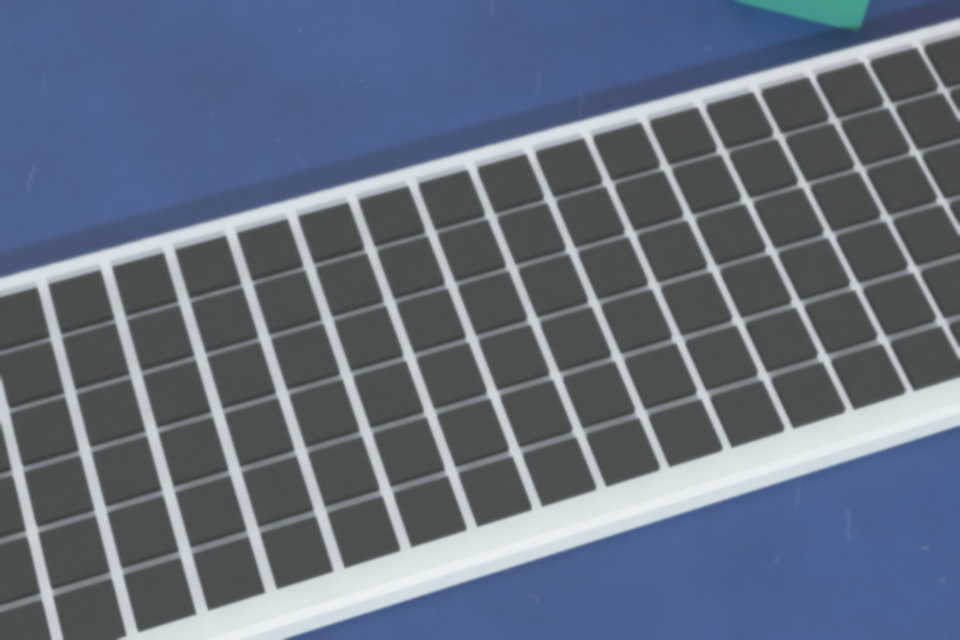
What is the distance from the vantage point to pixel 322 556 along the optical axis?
474mm

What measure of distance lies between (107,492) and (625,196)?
177mm

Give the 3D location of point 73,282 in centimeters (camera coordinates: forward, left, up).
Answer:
(51.4, 11.9, 1.1)

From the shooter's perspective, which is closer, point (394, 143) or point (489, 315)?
point (489, 315)

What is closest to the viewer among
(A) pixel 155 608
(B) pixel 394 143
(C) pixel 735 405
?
(A) pixel 155 608

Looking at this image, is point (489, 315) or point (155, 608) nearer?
point (155, 608)

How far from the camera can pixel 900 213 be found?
0.535 m

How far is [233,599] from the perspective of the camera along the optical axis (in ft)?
1.535

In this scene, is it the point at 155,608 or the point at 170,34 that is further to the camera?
the point at 170,34

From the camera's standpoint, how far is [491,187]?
1.749 ft

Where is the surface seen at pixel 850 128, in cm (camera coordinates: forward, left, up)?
(54.7, -11.5, 6.0)

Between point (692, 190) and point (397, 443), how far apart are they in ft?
0.403

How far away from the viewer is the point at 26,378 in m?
0.498

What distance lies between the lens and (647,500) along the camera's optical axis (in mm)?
487

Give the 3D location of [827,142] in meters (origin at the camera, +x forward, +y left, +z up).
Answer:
(0.544, -0.108, 0.055)

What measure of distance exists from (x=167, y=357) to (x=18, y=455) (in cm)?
4.9

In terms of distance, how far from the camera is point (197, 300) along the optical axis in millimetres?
512

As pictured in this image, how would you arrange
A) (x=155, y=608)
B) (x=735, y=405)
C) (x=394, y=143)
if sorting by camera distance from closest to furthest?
(x=155, y=608)
(x=735, y=405)
(x=394, y=143)

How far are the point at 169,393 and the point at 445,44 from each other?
0.523 ft

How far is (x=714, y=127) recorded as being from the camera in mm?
549

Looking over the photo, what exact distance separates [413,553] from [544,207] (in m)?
0.117

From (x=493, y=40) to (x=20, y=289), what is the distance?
176mm

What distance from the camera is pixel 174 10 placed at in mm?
585
